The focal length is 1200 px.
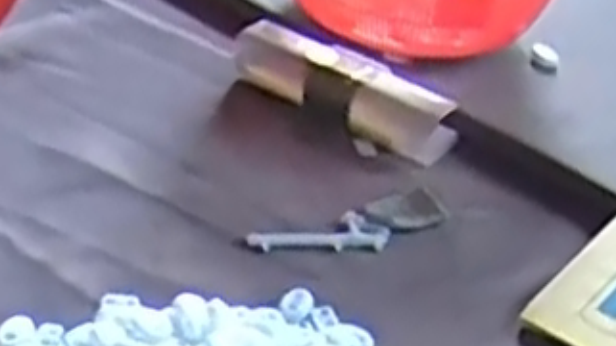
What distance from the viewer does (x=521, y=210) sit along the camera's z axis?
2.371ft

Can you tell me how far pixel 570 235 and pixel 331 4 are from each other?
25.9 cm

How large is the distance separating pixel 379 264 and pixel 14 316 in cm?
19.2

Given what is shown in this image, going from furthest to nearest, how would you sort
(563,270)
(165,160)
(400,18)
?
(400,18) > (165,160) > (563,270)

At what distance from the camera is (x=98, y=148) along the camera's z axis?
72.7 centimetres

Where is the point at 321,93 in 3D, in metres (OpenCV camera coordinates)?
(0.009, -0.052, 0.778)

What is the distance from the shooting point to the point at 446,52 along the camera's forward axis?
83.2 cm

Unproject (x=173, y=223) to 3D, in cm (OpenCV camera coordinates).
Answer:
(-7.6, 2.9, 68.0)

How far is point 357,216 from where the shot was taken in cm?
69.0

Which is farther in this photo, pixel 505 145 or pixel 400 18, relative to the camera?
pixel 400 18

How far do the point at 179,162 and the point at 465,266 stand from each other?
0.19m

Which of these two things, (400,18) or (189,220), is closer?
(189,220)

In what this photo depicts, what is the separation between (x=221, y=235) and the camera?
67.4 centimetres

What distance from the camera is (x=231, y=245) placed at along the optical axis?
0.67 meters

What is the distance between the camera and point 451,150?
30.03 inches

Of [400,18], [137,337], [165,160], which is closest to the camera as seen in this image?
[137,337]

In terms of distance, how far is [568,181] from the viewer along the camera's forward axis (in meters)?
0.73

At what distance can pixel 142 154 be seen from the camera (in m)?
0.73

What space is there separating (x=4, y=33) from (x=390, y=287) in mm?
361

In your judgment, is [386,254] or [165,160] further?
[165,160]

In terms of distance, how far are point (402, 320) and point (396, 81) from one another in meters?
0.19

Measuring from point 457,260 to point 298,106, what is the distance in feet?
0.59

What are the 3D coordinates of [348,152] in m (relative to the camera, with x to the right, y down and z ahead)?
(0.026, -0.013, 0.763)
